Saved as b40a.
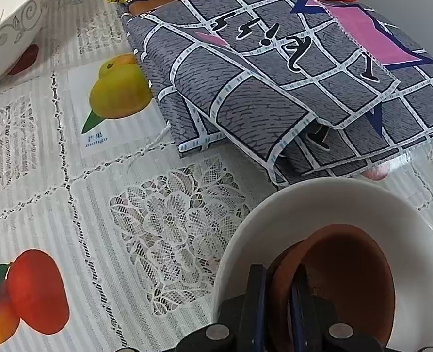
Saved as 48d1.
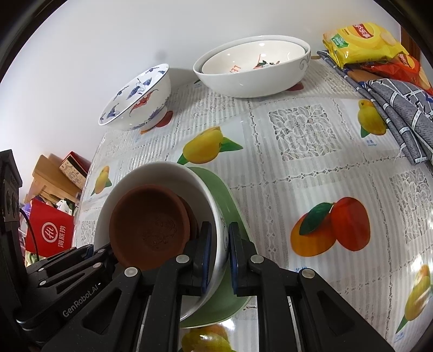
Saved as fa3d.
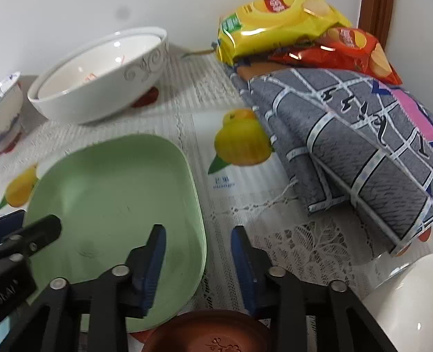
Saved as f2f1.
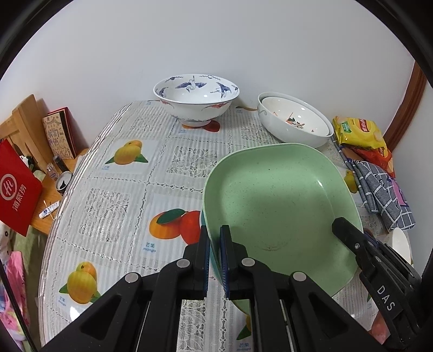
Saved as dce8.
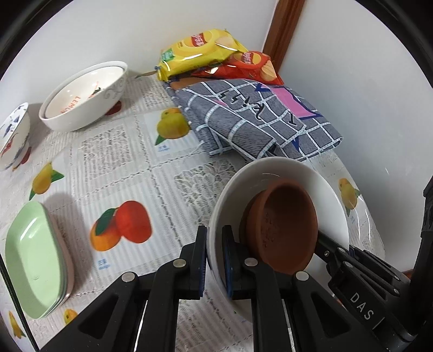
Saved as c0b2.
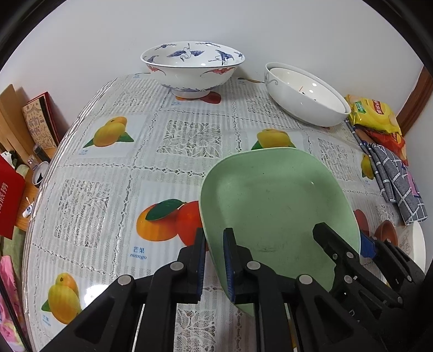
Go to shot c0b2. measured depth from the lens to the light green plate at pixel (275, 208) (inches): 5.9
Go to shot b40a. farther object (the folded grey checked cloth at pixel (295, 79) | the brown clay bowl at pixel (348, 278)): folded grey checked cloth
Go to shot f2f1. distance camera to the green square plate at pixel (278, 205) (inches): 5.8
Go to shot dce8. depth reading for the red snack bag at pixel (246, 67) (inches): 11.1
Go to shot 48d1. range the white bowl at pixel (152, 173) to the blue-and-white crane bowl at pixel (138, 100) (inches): 6.2
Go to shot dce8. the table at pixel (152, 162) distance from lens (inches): 8.3
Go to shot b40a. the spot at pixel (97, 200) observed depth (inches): 7.0
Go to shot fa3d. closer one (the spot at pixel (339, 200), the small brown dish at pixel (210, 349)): small brown dish at pixel (210, 349)
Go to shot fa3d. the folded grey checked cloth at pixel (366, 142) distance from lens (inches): 4.1
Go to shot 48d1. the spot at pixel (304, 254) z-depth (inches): 4.9
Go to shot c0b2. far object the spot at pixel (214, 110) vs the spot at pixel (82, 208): spot at pixel (214, 110)
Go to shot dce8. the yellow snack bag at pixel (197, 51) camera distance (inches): 9.6
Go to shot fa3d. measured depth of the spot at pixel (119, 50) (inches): 10.4
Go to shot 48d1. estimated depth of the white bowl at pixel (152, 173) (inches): 5.2
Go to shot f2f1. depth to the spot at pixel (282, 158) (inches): 6.1
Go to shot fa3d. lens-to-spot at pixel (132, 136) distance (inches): 6.1
